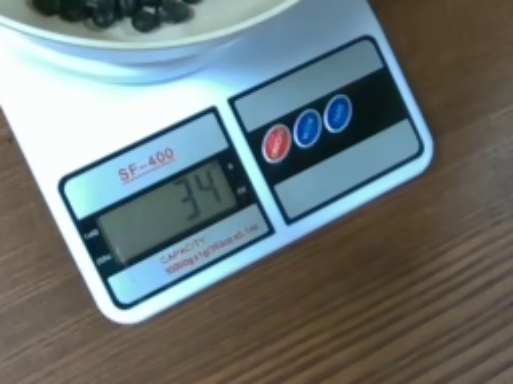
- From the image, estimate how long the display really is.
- Around 5.1cm
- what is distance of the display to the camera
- Around 25.4cm
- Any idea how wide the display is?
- Around 2.0cm
